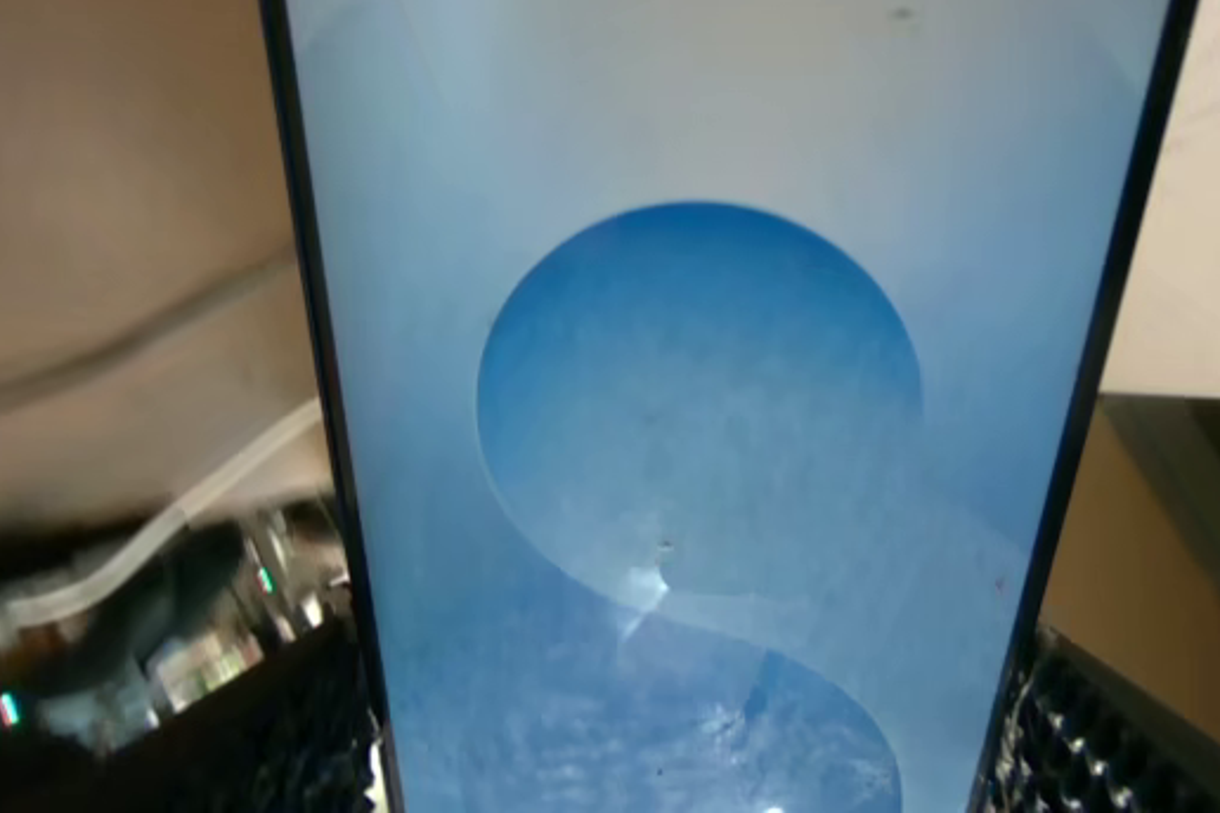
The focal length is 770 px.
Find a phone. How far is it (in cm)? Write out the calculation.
Pixel: (722, 199)
Opposite edges: (322, 387), (1095, 387)
Span in pixels = 1095 - 322 = 773 px
Real span ≈ 7.5 cm
Distance from the camera = focal length · real span / span in pixels = 770 · 7.5 / 773 = 7.5 cm
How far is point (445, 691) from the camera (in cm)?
8.3
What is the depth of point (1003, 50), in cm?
6.6
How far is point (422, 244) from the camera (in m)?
0.07
